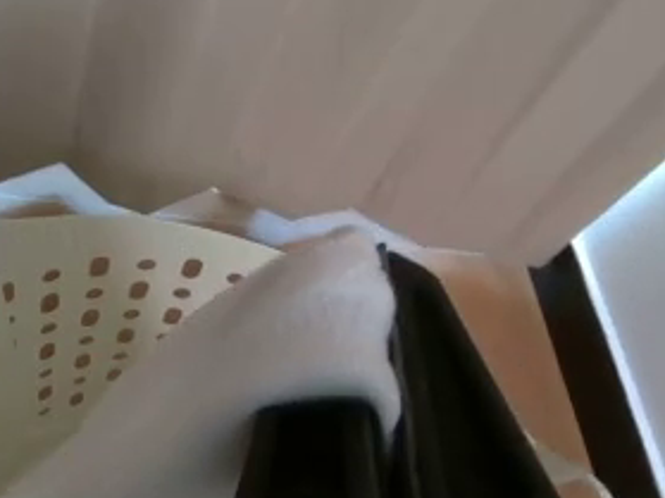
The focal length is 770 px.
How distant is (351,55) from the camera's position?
815 mm

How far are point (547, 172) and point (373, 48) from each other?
32.2 centimetres

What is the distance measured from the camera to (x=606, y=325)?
105.1cm

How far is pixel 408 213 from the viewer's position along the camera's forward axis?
1.06 metres

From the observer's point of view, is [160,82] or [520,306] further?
[520,306]

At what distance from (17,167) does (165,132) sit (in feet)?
0.59

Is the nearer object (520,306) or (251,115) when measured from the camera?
(251,115)

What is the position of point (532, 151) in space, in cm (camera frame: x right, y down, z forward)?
(24.6, -11.9, 96.5)

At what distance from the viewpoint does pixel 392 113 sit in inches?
35.31

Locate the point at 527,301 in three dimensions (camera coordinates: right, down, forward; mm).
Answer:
(294, 81, 1162)

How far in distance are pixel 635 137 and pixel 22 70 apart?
709mm

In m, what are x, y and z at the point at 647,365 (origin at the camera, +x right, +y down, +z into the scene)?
(0.402, 0.151, 0.982)

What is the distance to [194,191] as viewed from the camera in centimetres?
96.7

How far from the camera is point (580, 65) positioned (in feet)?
2.81

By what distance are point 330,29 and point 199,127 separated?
0.19 metres

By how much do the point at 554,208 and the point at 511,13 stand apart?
0.35 meters

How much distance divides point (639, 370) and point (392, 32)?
1.771ft

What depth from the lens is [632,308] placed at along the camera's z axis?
1.02m

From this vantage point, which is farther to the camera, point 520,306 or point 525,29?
point 520,306

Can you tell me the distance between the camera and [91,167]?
91.4cm

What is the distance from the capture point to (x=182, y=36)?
0.77 meters
